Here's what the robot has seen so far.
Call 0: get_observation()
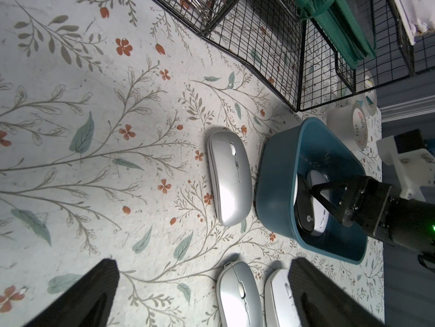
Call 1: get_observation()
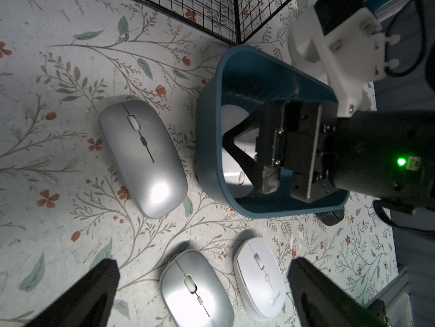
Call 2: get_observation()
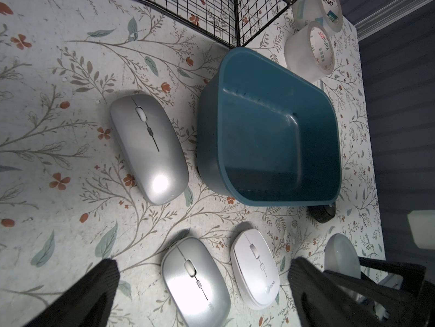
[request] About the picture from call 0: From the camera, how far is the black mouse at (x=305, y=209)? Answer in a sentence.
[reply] Relative to the camera, the black mouse at (x=305, y=209) sits at a depth of 11.7 inches.
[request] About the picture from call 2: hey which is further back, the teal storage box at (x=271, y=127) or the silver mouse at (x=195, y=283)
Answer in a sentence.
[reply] Measured from the camera, the farther of the teal storage box at (x=271, y=127) and the silver mouse at (x=195, y=283) is the teal storage box.
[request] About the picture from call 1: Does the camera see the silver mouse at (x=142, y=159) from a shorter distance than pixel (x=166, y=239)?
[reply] Yep
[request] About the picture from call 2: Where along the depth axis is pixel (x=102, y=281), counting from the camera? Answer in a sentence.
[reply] The camera is separated from pixel (x=102, y=281) by 3.0 inches.
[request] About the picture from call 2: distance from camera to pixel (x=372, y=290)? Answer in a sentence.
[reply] The range from the camera to pixel (x=372, y=290) is 8.0 inches.
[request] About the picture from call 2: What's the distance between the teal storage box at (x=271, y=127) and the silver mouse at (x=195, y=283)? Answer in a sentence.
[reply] The actual distance between the teal storage box at (x=271, y=127) and the silver mouse at (x=195, y=283) is close to 9.6 inches.
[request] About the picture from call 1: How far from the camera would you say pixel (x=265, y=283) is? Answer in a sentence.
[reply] From where the picture was taken, pixel (x=265, y=283) is about 8.9 inches away.
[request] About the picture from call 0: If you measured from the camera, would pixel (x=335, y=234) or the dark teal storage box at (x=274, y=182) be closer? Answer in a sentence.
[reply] Checking pixel (x=335, y=234) against the dark teal storage box at (x=274, y=182), the one with less depth is the dark teal storage box at (x=274, y=182).
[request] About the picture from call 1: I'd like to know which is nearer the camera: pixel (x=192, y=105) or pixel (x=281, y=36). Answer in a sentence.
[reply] Looking at pixel (x=192, y=105) and pixel (x=281, y=36), the camera sits closer to pixel (x=192, y=105).
